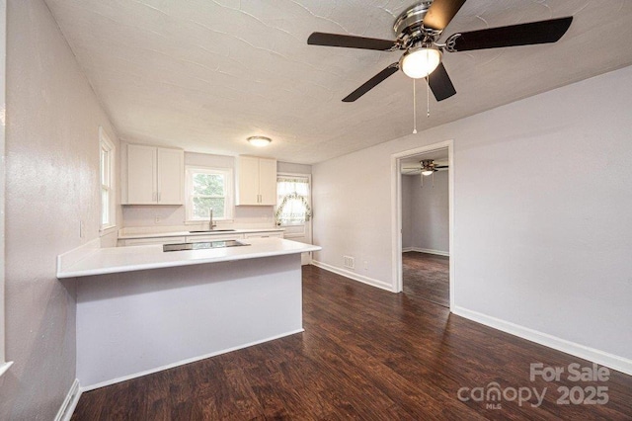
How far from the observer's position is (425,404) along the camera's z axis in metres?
1.68

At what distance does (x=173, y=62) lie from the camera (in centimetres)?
184

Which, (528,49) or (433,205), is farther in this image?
(433,205)

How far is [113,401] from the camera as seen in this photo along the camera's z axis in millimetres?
1725

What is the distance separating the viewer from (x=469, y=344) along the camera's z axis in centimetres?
241

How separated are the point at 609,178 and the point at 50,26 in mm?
3983

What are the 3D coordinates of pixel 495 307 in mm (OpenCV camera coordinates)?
(1933, 1049, 2727)

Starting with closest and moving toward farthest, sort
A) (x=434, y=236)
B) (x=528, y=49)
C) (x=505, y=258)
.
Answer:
(x=528, y=49)
(x=505, y=258)
(x=434, y=236)

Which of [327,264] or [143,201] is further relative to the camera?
[327,264]

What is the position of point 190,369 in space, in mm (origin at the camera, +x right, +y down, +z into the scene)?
(-1039, 1308, 2086)

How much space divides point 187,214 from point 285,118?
288 centimetres

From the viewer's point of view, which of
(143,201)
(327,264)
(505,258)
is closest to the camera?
(505,258)

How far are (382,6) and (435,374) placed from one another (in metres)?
2.53

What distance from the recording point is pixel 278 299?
2611 millimetres

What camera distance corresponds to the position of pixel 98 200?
240cm

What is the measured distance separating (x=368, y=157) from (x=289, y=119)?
186 cm

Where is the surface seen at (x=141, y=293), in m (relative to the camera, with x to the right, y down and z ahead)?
(-1.39, 0.66, 2.01)

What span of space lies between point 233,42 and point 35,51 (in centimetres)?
98

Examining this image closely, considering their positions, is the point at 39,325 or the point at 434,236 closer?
the point at 39,325

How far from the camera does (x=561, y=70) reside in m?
2.00

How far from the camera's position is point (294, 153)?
15.7 ft

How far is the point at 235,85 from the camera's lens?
217 centimetres

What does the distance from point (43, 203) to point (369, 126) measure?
9.93 feet
